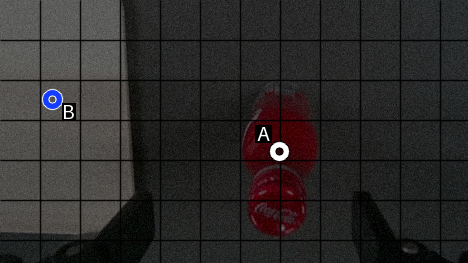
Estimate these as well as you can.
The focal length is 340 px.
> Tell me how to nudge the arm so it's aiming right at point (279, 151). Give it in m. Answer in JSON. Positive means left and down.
{"left_m": -0.015, "down_m": -0.004}
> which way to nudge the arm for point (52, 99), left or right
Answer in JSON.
{"value": "left"}
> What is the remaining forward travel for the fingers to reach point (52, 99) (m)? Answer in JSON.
{"value_m": 0.177}
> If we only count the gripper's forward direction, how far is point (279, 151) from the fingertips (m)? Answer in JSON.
{"value_m": 0.053}
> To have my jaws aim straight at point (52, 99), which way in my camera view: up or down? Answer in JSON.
{"value": "up"}
